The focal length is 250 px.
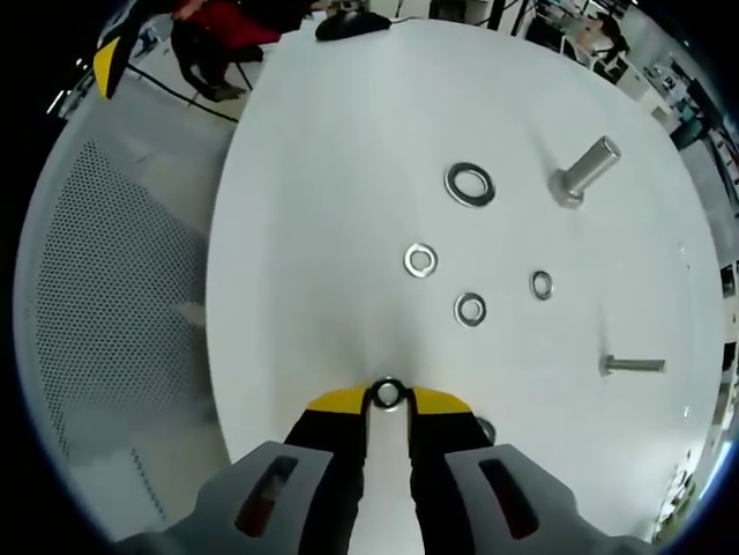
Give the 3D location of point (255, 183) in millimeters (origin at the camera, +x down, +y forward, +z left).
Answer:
(-71, 148, 86)

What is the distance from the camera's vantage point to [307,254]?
13.6cm

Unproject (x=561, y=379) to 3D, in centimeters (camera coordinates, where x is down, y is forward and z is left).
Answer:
(6.2, 11.6, -11.8)

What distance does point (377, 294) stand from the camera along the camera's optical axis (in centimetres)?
13.1

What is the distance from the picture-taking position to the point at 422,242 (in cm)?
13.6

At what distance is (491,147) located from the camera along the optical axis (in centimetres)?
15.1

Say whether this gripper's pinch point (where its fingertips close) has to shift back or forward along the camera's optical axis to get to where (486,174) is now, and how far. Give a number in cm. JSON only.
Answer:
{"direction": "forward", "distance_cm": 1.9}

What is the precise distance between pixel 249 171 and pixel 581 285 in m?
0.252

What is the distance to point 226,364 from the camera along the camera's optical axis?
0.123m

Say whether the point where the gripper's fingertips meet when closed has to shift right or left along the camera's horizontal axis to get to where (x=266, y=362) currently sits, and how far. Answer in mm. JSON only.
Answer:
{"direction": "left", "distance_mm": 67}

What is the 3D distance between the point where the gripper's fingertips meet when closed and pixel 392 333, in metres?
0.036

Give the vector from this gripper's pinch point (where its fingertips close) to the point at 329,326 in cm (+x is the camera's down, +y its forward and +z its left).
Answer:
(-3.9, 0.2, 3.0)

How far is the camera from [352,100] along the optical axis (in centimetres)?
16.3

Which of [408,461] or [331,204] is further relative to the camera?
[331,204]

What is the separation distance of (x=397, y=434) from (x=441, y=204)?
0.444 ft

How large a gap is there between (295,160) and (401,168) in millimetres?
75

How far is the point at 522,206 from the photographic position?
140 mm

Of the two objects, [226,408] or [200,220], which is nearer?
[226,408]

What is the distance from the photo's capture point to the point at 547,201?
14.1cm

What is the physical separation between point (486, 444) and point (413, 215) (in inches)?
4.78

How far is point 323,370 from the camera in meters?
0.123

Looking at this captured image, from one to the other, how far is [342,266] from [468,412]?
0.315 ft

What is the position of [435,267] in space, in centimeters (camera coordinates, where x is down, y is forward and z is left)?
(-0.9, 13.3, -3.2)

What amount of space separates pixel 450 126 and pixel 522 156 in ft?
0.201

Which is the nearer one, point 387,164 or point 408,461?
point 408,461
